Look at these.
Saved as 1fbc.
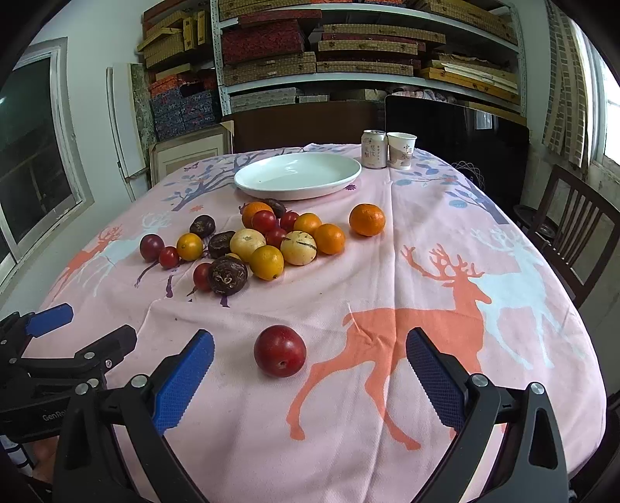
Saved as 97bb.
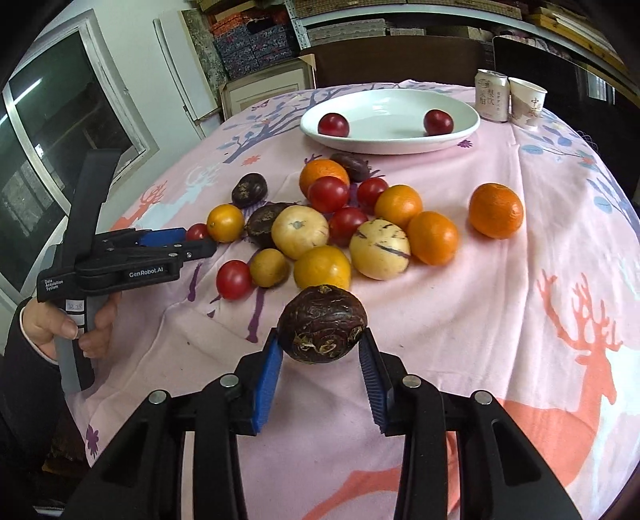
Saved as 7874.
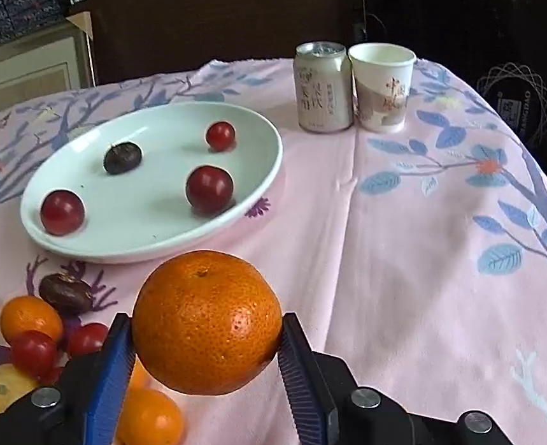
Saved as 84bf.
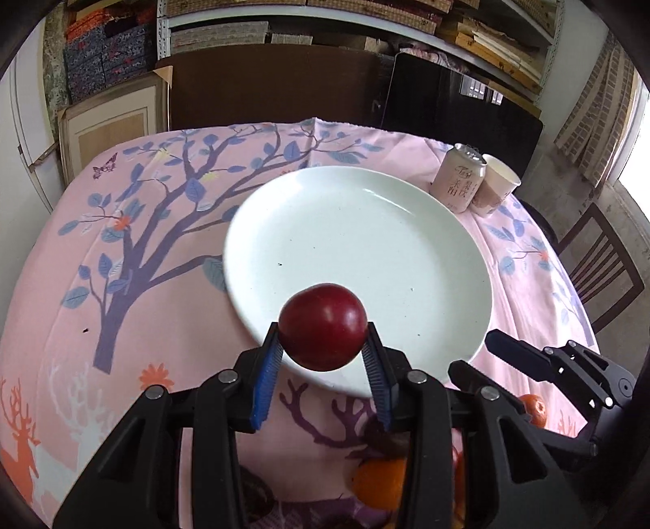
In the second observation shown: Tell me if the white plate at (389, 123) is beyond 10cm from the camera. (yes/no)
Yes
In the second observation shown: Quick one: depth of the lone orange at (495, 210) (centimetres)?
Around 13.8cm
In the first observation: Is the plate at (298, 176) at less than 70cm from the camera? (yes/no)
Yes
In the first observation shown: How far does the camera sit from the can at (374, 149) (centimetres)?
Around 49.2cm
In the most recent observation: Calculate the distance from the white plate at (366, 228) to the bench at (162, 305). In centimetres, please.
Around 21.6cm
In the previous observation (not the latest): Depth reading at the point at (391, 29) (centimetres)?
Around 95.2cm
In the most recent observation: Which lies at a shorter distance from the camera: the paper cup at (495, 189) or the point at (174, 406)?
The point at (174, 406)
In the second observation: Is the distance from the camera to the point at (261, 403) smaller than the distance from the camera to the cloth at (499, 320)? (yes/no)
Yes
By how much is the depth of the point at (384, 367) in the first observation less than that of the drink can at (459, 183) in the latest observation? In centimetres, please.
12.2cm
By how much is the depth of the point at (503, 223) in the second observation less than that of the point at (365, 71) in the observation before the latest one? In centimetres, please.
22.8cm
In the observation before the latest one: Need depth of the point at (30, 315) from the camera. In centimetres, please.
Around 20.9cm
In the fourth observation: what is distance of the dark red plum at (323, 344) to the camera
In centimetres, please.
Around 9.5cm
